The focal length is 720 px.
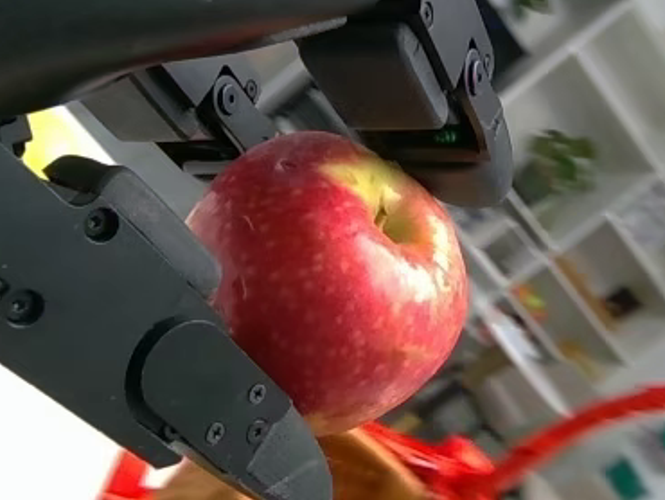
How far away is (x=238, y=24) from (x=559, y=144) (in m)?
3.953

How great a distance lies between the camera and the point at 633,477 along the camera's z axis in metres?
3.315

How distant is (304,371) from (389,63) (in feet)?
0.185

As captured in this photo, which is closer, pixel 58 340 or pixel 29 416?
pixel 58 340

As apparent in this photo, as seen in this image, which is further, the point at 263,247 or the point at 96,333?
the point at 263,247

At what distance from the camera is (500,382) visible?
302.7cm

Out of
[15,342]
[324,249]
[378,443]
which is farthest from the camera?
[378,443]

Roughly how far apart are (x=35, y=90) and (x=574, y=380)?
3.752 meters

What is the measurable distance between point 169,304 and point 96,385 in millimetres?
14

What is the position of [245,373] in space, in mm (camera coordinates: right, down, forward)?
(-13, 18, 108)

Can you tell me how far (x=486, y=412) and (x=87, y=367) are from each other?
3.139m

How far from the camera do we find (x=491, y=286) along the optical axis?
3886mm

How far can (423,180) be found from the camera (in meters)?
0.162

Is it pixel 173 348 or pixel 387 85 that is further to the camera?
pixel 387 85

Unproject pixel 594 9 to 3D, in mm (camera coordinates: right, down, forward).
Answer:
(1345, -1234, 3484)

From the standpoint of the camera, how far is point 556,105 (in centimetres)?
375.7

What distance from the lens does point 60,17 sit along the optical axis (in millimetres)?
61

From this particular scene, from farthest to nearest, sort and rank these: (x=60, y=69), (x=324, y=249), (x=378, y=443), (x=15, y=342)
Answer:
(x=378, y=443) > (x=324, y=249) > (x=15, y=342) > (x=60, y=69)

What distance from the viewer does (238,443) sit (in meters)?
0.112

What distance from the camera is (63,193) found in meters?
0.093

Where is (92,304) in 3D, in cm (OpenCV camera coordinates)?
(-3.0, 0.7, 9.3)

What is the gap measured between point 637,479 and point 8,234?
3.675 m

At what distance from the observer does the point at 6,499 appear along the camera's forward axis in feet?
0.873
